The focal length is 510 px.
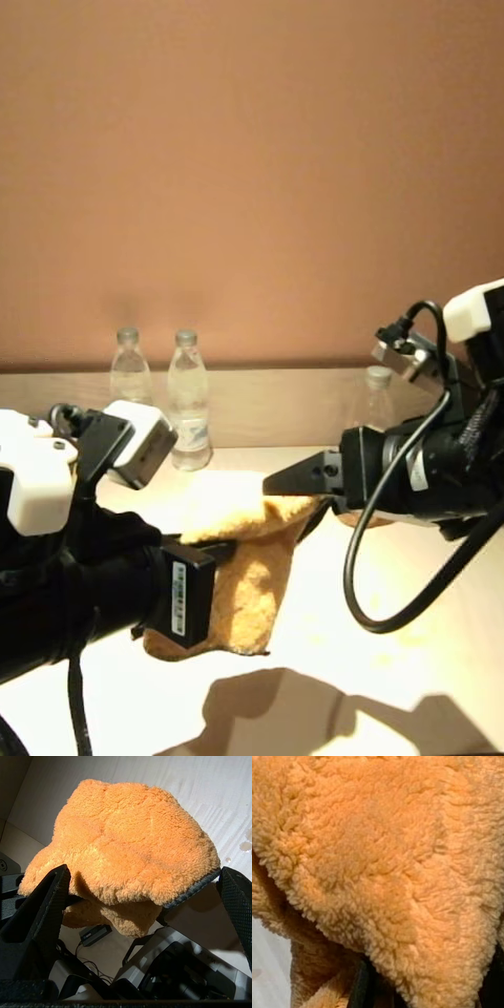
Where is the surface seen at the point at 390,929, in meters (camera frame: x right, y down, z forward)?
(0.002, 0.009, 0.093)

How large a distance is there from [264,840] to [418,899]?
0.119ft

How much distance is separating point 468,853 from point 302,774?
0.04 metres

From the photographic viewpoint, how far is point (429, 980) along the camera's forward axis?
0.09 meters

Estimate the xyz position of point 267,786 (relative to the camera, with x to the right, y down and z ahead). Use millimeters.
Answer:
(-22, -19, 106)

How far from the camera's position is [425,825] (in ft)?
0.32

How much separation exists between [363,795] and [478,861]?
0.03 meters

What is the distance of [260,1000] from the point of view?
333 millimetres

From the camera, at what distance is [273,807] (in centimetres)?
10.6

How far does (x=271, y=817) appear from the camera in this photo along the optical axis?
10.6 centimetres

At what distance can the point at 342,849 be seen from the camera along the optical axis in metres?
0.10

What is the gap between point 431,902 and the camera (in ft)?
0.30

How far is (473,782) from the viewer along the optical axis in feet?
0.33

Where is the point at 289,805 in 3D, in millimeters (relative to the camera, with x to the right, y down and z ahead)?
(-18, -15, 104)

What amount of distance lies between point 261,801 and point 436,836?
3.7cm

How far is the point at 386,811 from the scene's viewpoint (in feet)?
0.33
